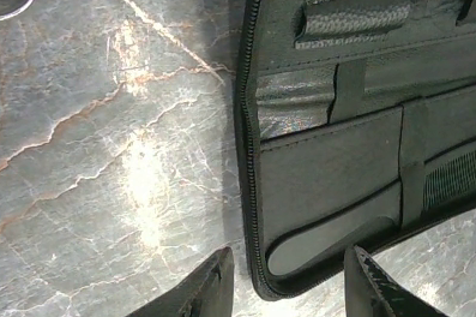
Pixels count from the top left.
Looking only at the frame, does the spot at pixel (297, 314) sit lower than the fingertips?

Yes.

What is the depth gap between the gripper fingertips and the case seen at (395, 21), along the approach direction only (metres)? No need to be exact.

0.11 metres.

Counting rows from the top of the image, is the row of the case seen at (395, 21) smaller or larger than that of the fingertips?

Smaller.

